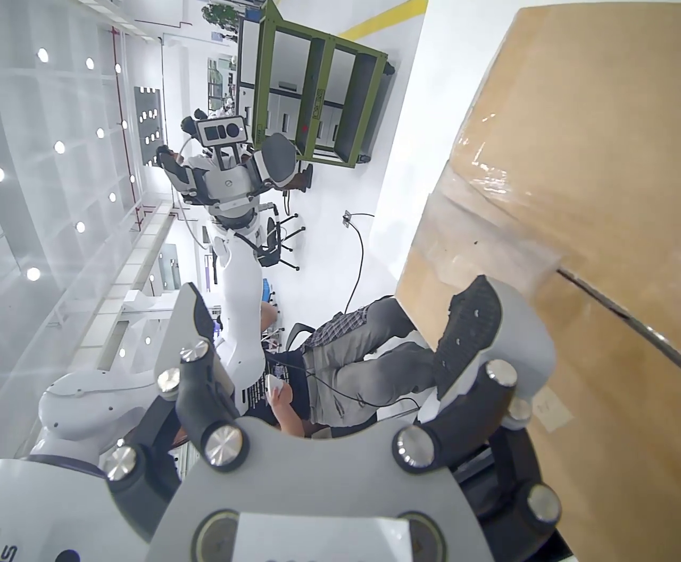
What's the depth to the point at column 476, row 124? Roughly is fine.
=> 16 cm.
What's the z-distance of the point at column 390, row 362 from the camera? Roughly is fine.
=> 84 cm.
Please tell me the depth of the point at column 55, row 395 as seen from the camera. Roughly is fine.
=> 35 cm.
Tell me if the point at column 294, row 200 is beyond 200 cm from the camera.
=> Yes.
